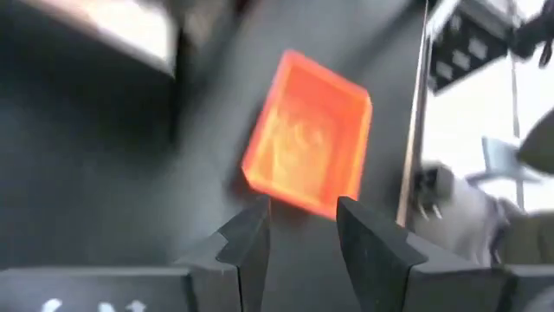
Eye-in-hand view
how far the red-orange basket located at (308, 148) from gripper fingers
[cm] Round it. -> About 24 centimeters straight-line.
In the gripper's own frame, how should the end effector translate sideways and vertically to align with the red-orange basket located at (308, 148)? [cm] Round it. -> It's 3 centimeters right and 5 centimeters down.
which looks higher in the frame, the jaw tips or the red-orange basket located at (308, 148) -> In the frame, the red-orange basket located at (308, 148) appears higher than the jaw tips.
